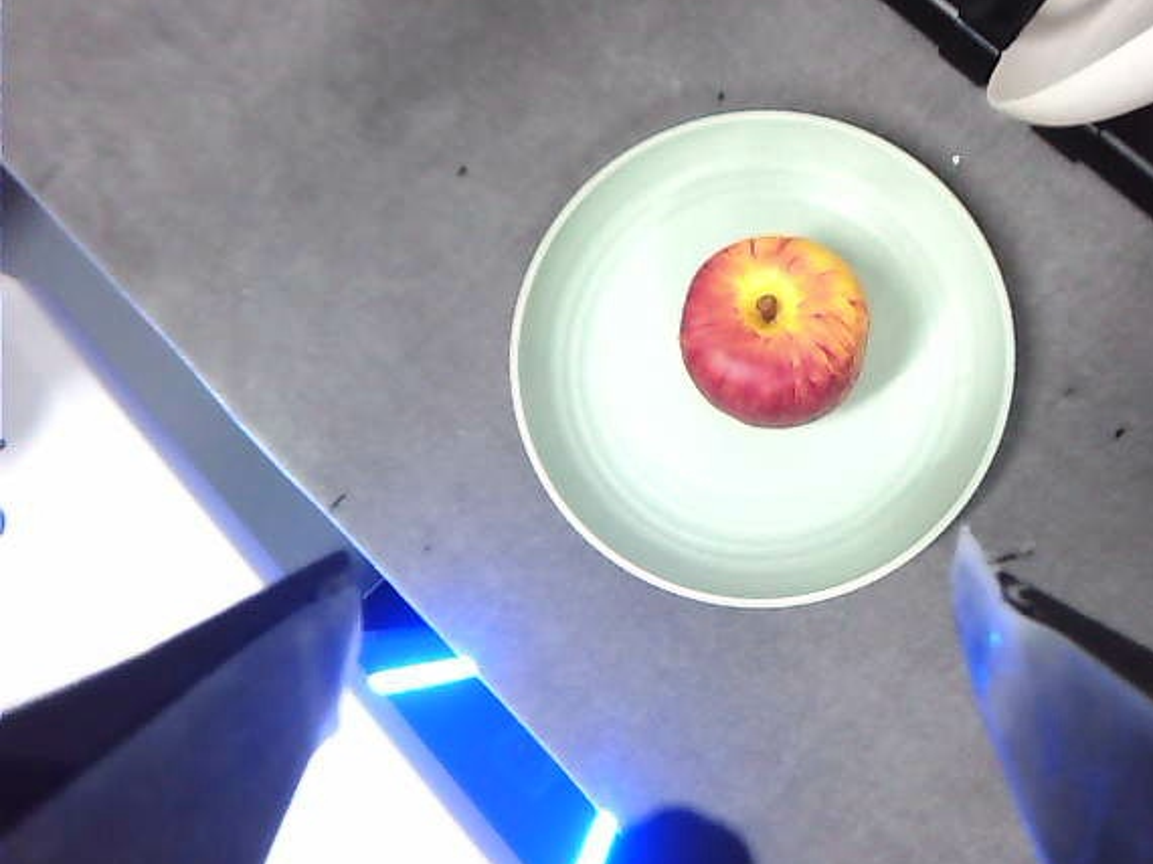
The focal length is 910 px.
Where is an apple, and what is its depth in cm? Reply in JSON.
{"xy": [775, 308], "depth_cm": 32.2}
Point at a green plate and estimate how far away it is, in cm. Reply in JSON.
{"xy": [721, 510], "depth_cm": 37.9}
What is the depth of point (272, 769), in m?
0.099
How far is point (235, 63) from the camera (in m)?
0.442
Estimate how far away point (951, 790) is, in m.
0.359
